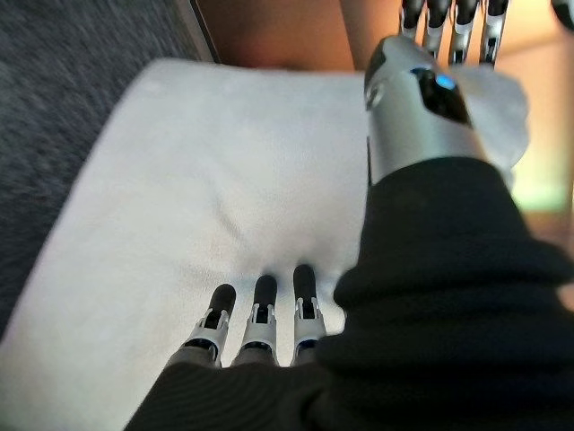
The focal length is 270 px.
What is the depth value of pixel <178, 56> in m? Roughly is fine. Answer: 0.36 m
Is pixel <383, 31> nearer to the point the photo was taken from than pixel <121, 89>? Answer: no
I'd like to know the distance between pixel <383, 31> and pixel <121, 89>. Report lengths in m. Roughly is fine. Answer: 0.57 m
